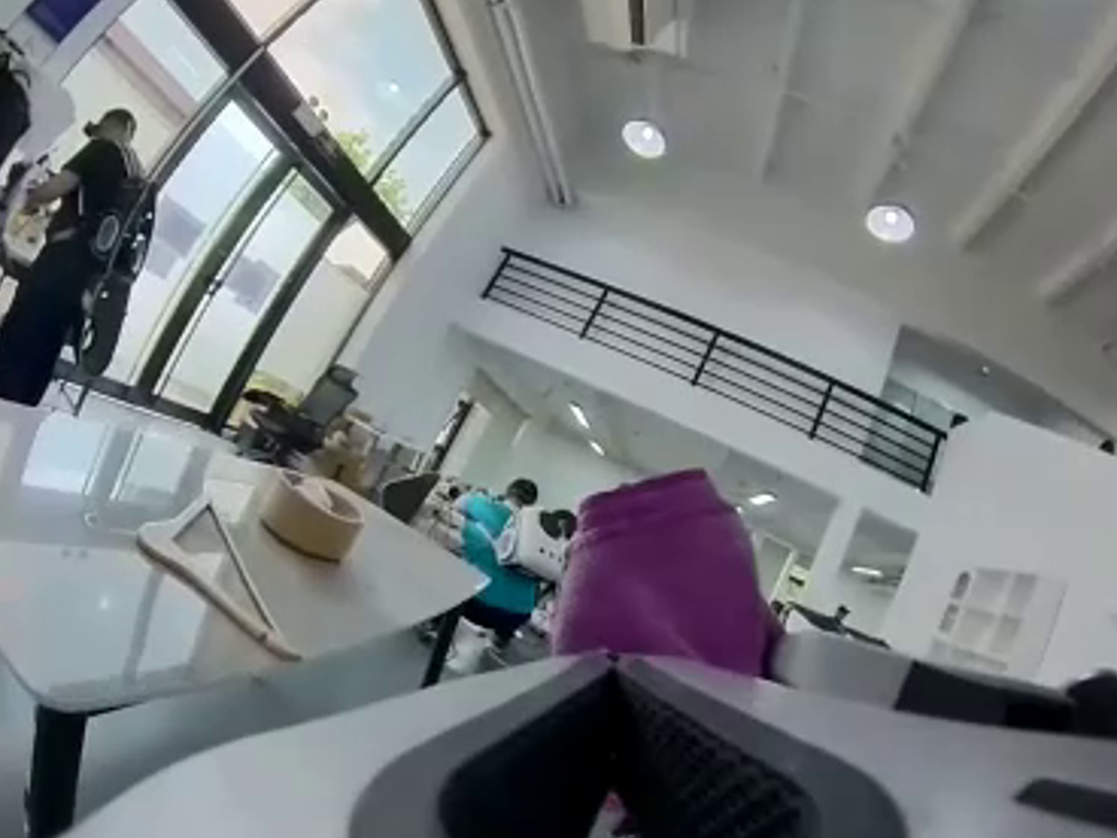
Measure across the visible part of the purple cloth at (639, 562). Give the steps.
Physical span ≈ 6.0 cm
Opposite edges: (567, 553), (754, 577)
Span in the image = √((754 − 567)² + (577 − 553)²) = 189 px
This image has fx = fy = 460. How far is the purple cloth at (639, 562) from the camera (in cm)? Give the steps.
Depth = focal length × physical span / span in the image = 460 × 6.0 / 189 = 14.6 cm
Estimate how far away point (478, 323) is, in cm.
585.9
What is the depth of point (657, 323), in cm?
572.4
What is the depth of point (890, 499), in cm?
480.1
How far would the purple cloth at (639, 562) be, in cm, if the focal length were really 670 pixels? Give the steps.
Depth = focal length × physical span / span in the image = 670 × 6.0 / 189 = 21.3 cm
